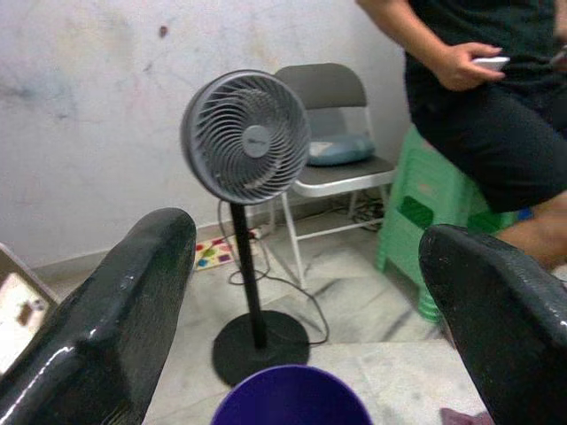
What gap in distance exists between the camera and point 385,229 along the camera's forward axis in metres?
1.250

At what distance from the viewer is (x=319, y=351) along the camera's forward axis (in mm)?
1044

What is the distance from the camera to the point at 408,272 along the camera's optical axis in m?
1.172

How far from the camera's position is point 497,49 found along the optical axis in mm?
776

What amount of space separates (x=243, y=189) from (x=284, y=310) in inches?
24.08

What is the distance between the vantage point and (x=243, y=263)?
2.964 ft

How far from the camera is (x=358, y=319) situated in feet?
3.740

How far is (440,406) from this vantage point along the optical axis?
88.6 centimetres

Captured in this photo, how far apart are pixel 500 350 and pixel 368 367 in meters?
1.018

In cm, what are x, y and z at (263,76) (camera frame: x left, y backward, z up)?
(4.0, -67.6, 25.8)

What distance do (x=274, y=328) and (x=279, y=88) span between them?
71.5 centimetres

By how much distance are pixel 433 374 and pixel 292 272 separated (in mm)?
584

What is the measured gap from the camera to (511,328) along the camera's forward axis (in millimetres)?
65

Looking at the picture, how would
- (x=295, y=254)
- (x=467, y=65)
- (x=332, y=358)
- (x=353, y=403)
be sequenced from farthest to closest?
(x=295, y=254) > (x=332, y=358) > (x=467, y=65) > (x=353, y=403)

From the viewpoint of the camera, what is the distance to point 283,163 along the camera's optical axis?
741mm

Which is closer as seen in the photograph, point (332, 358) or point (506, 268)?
point (506, 268)

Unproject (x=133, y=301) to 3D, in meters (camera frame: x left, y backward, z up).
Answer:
(0.026, -0.062, -0.015)

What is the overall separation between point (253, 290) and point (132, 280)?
901 mm

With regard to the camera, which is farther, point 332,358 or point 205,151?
point 332,358

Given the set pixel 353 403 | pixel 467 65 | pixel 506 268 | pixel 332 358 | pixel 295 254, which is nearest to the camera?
pixel 506 268

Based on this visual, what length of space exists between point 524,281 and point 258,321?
97.5cm

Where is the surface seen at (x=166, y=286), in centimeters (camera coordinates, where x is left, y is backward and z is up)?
(2.6, -7.9, -1.6)

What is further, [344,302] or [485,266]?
[344,302]
